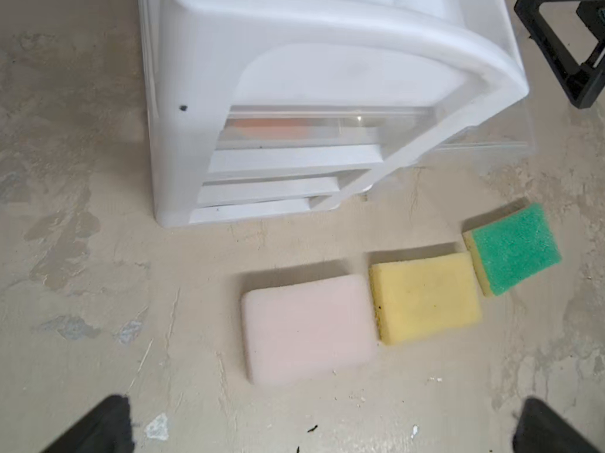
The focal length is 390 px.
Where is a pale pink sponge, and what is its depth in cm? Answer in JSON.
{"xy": [309, 325], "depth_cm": 35.1}
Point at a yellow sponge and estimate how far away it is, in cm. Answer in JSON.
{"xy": [427, 292], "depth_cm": 38.6}
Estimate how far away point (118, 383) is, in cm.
29.0
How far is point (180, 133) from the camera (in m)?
0.158
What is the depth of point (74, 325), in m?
0.288
